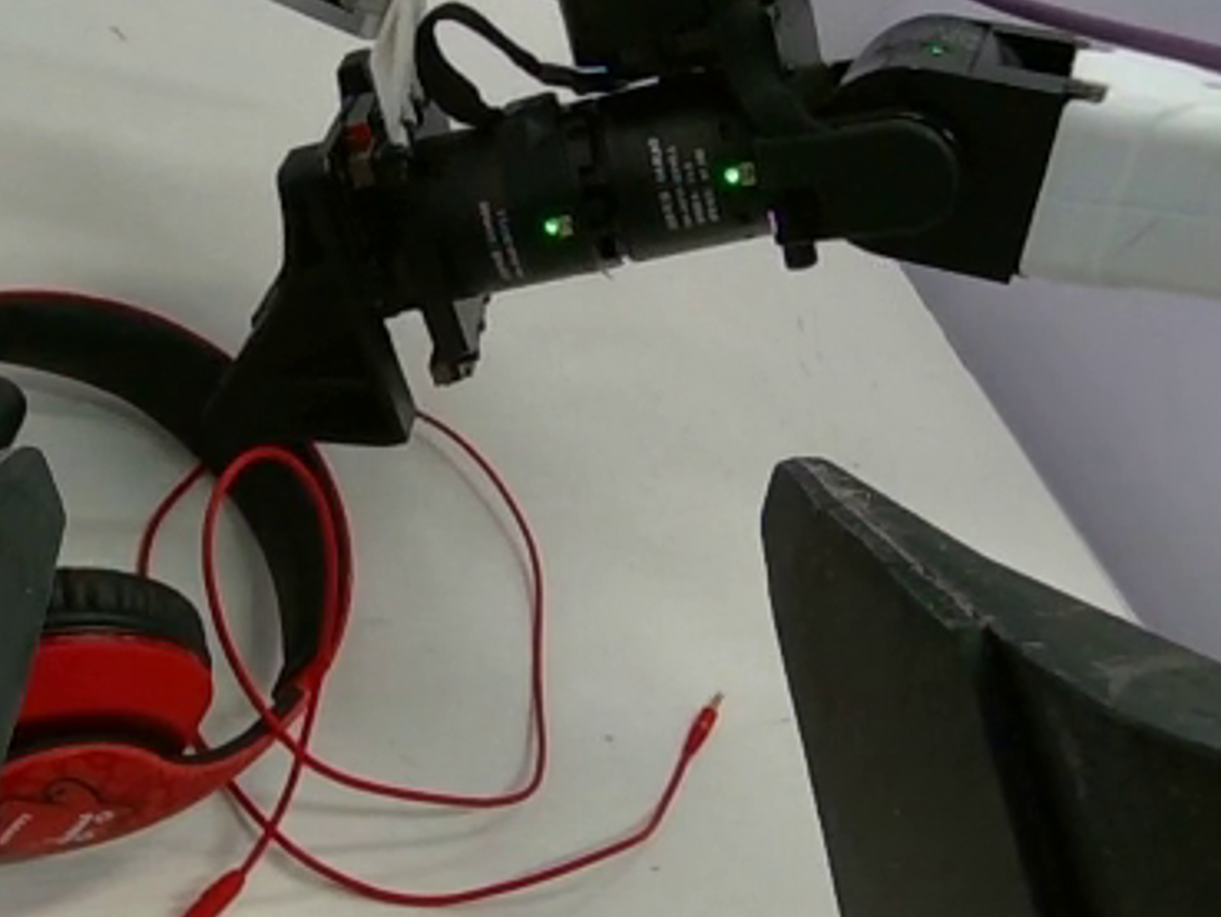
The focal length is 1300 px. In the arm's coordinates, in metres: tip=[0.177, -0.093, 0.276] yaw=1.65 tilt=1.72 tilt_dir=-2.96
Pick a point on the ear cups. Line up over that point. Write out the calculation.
Ear cups: at (97, 739)
Where the gripper would land: below the image
Gap right in the image ≈ 0.019 m
Gap up in the image ≈ 0.073 m
Image right, in the arm's axes = (cos(yaw), sin(yaw)) = (cos(1.65), sin(1.65)) = (-0.079, 0.997)
Image up, in the arm's axes = (-sin(yaw), cos(yaw)) = (-0.997, -0.079)
Move = gap right × image right + gap up × image up = 0.019 × (-0.079, 0.997) + 0.073 × (-0.997, -0.079) = (-0.074, 0.013) m
Target = tip + move = (0.177, -0.093) + (-0.074, 0.013) = (0.103, -0.080) m
Length of the move = √((-0.074)² + 0.013²) = 0.075 m
Already lined up (within 0.02 m)? 0.075 ≥ 0.02, so no
